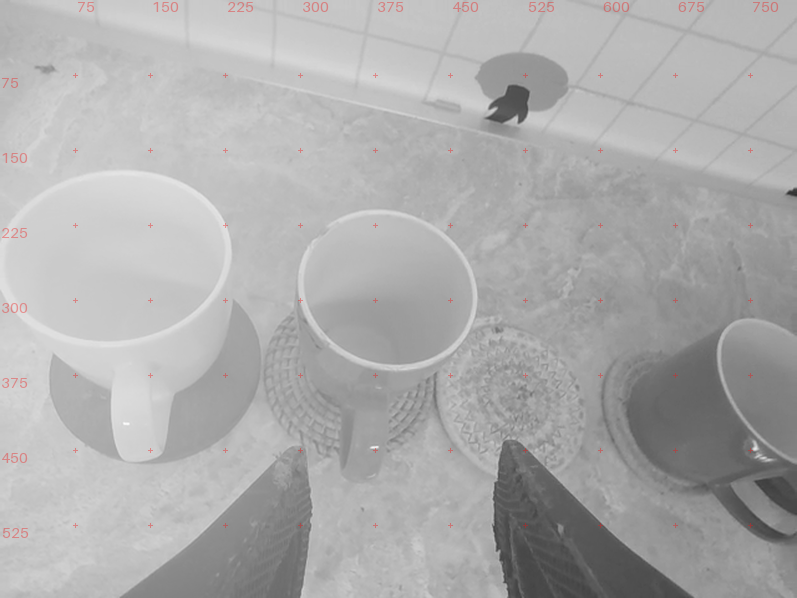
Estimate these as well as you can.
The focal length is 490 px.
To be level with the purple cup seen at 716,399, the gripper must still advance 0.14 m.
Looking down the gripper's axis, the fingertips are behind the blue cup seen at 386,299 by 0.18 m.
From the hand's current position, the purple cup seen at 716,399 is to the right.
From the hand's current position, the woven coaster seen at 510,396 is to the right.
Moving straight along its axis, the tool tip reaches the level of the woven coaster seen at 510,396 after 0.19 m.
